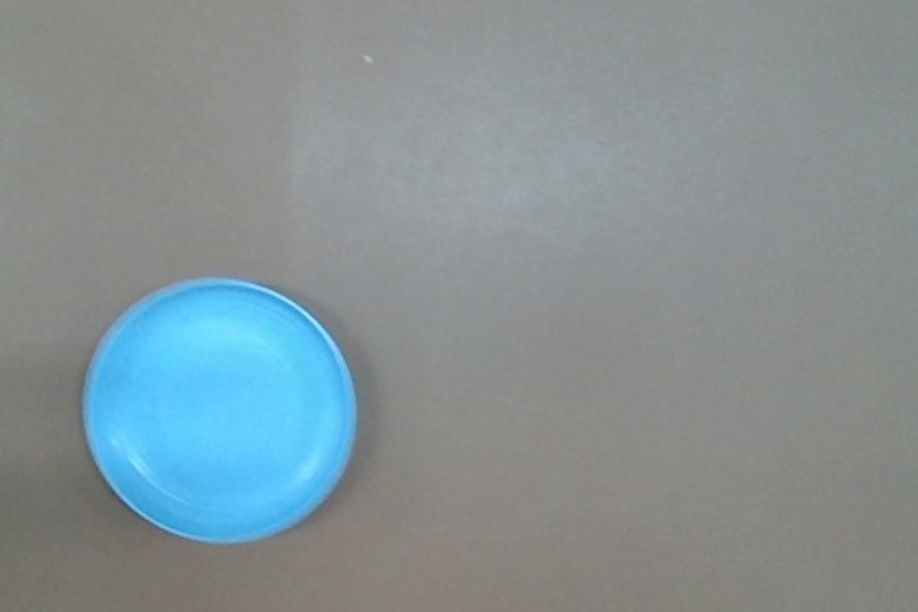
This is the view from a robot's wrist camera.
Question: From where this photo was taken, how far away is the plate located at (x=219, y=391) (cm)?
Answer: 63 cm.

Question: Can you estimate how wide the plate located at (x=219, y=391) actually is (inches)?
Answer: 8 in.

